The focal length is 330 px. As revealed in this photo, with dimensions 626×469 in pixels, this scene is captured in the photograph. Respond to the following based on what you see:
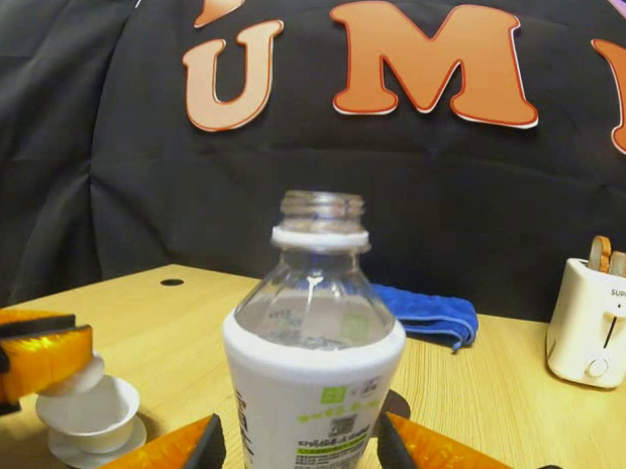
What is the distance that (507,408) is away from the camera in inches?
9.81

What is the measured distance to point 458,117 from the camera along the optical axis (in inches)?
18.01

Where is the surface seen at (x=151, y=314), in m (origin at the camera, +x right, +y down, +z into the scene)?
(-0.263, 0.140, 0.466)

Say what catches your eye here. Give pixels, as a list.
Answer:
- white teacup (91, 412)
- white toaster (600, 324)
- capless water bottle (309, 393)

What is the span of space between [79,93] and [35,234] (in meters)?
0.485

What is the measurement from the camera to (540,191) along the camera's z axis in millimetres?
420

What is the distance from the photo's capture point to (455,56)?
16.88 inches

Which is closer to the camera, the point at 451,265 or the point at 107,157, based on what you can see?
the point at 451,265

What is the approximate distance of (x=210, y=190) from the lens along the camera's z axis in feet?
2.245

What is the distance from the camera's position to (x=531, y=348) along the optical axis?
38.6 centimetres

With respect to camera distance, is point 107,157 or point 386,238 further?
point 107,157

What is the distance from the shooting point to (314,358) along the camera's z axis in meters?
0.076

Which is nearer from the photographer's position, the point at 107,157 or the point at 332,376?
the point at 332,376

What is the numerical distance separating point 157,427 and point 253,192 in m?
0.519

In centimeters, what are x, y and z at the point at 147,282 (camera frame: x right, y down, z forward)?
(-35.7, 10.9, 63.0)

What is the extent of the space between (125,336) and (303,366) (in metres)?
0.422

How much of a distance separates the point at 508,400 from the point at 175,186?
788mm

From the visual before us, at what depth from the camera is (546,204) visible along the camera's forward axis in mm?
419
